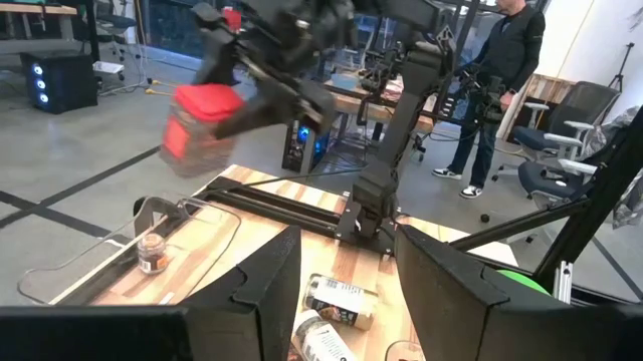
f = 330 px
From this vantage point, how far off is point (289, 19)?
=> 0.27 m
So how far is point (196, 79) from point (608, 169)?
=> 0.62 m
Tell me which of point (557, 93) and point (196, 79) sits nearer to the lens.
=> point (196, 79)
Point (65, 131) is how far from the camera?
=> 2.78 m
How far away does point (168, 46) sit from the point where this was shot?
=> 5.07 m
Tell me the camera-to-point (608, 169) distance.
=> 0.52 m
